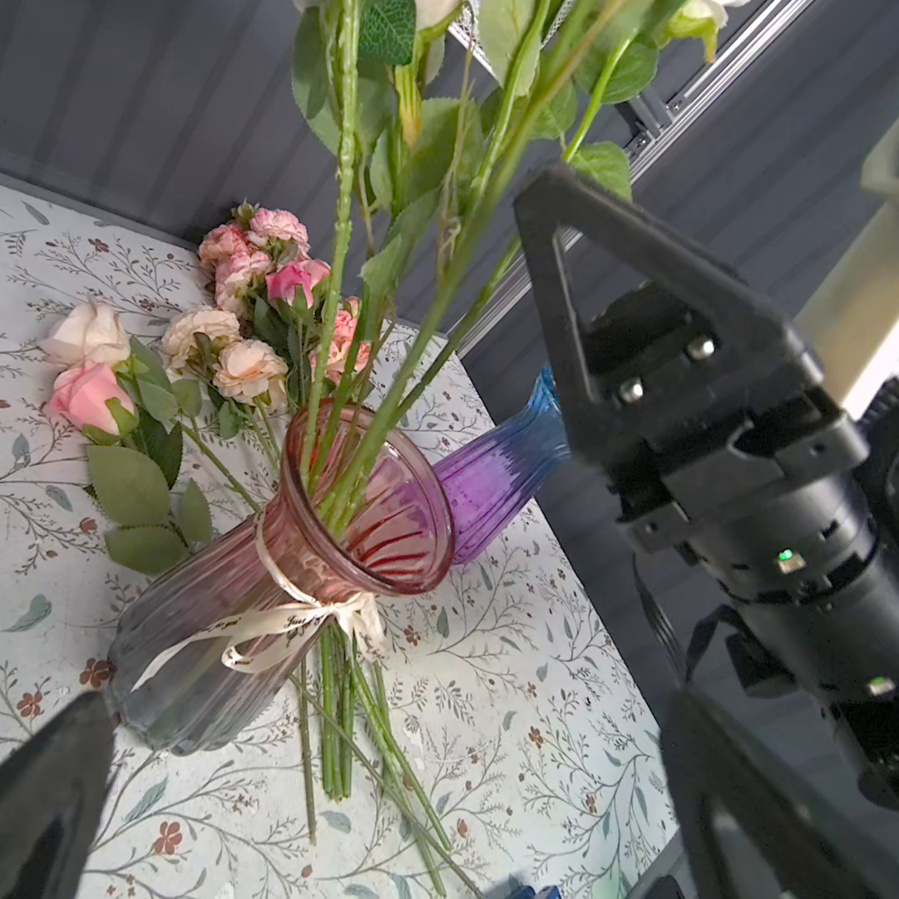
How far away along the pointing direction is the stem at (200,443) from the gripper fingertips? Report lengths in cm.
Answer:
roughly 36.7 cm
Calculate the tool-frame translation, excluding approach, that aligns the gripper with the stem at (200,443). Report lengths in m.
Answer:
0.159 m left, 0.165 m down
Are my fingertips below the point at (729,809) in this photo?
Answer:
no
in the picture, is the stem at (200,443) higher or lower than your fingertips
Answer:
higher
